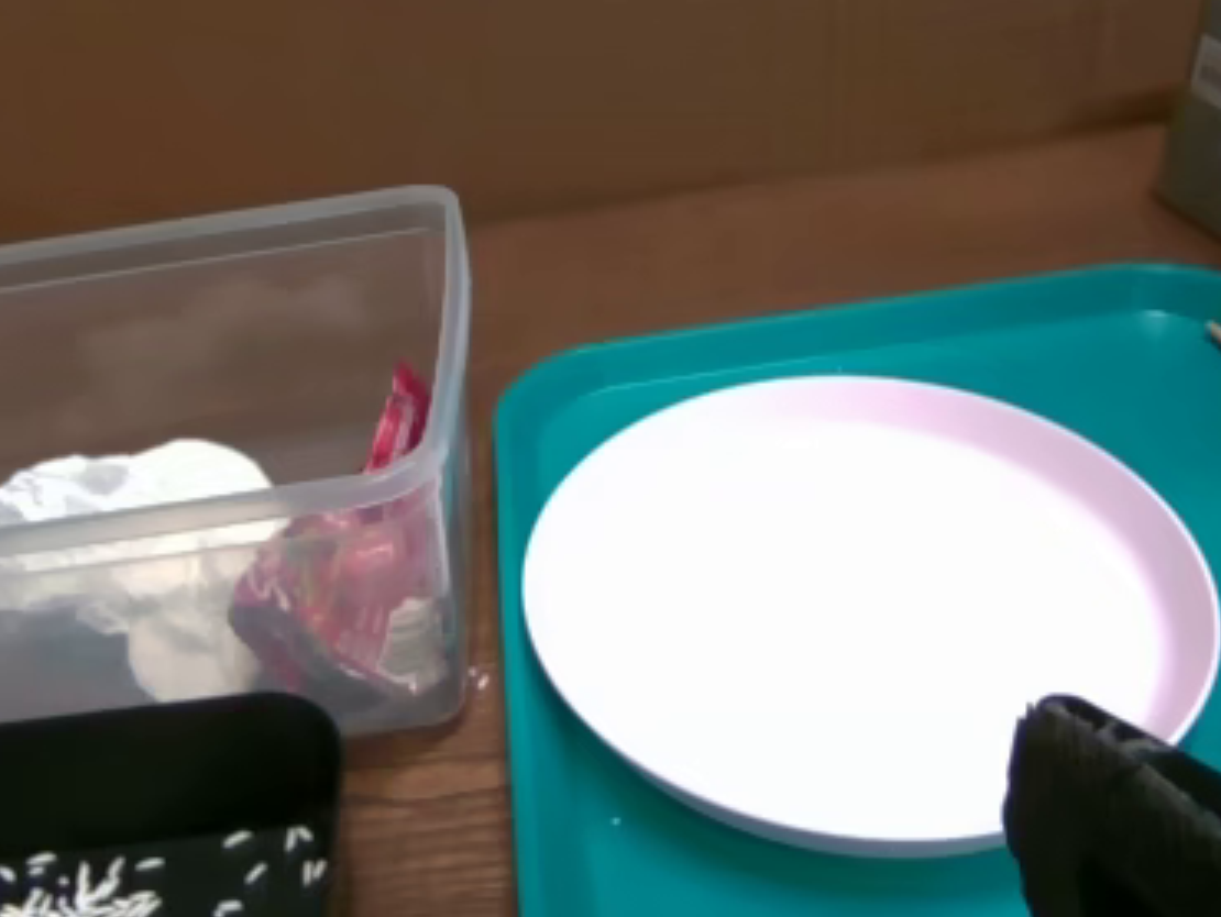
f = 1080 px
[request] Estimate the white plate at (853, 559)'s real width, not how big it looks in the image.
1) 18 centimetres
2) 10 centimetres
[reply] 1)
